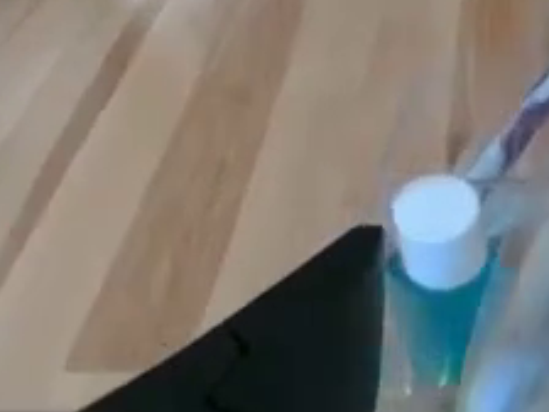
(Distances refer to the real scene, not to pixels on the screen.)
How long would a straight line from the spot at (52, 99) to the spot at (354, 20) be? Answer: around 15.9 centimeters
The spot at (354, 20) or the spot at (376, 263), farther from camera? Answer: the spot at (354, 20)
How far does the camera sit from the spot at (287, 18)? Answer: around 43.9 centimeters
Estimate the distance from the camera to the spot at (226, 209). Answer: around 35.0 centimeters
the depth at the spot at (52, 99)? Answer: around 43.2 centimeters
